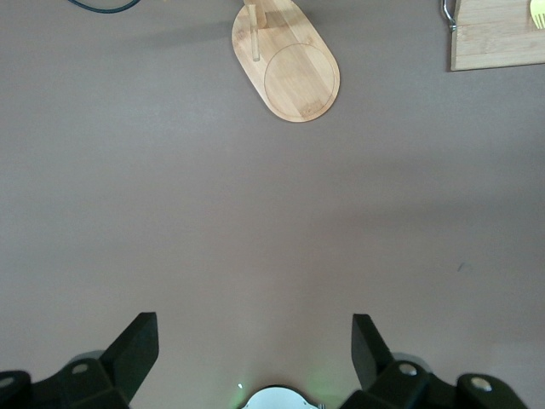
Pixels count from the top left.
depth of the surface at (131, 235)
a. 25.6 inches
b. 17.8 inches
a.
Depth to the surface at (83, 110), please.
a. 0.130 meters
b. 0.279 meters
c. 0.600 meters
c.
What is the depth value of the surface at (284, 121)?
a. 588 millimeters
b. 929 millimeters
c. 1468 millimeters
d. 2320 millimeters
a.
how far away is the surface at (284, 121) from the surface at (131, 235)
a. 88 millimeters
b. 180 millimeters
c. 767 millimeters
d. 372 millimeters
d.
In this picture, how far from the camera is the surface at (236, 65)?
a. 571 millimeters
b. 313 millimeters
a.
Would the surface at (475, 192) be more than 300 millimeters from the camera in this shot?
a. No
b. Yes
b.
